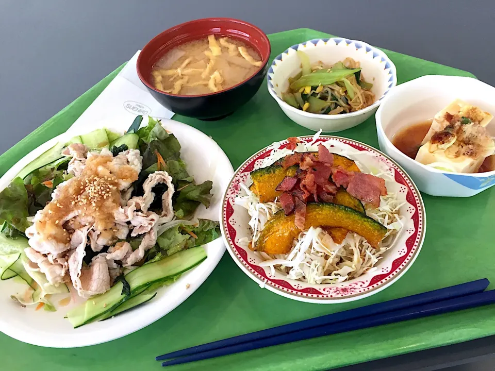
At full length, the cucumber slice located at (136, 284) measures close to 107 mm.
Seen from the camera, the round plate with red floral rim located at (314, 245) lies at a depth of 352 mm.
The estimated length of the blue chopsticks located at (331, 319) is 228 mm.
The cucumber slice located at (136, 284) and the red lacquer bowl located at (211, 99) differ in depth, and the closer of them is the cucumber slice.
As the crow flies, the red lacquer bowl located at (211, 99) to the round plate with red floral rim located at (314, 245) is 162 mm.
For the round plate with red floral rim located at (314, 245), the width is 137 mm.
